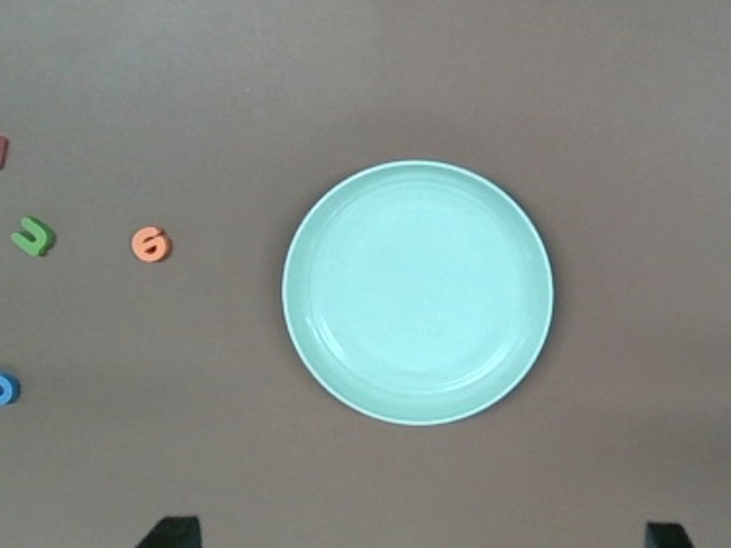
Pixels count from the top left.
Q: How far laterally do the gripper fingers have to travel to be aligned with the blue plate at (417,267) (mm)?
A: 32 mm to the left.
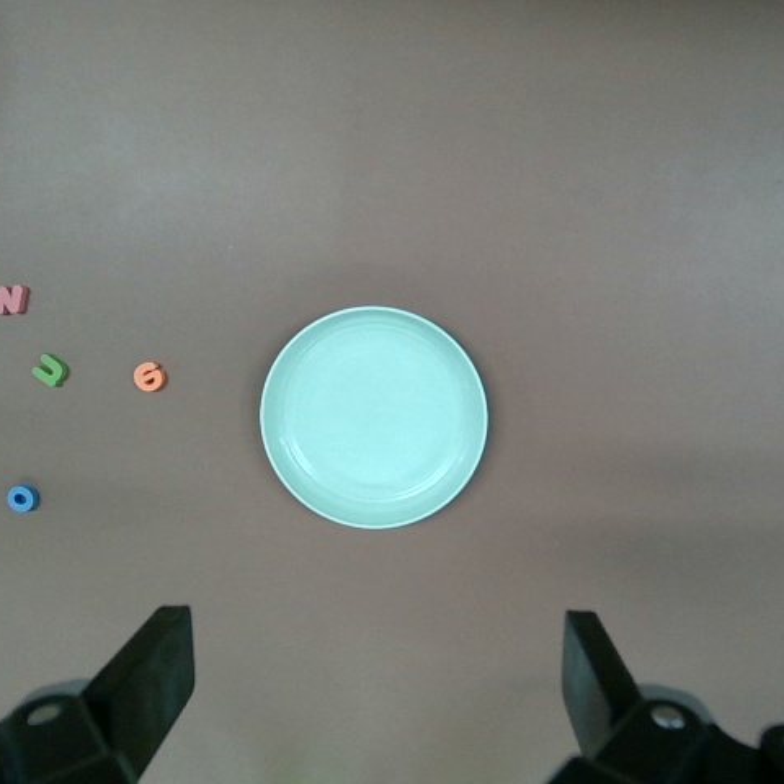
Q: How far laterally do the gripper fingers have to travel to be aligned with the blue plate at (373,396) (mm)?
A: 32 mm to the left.
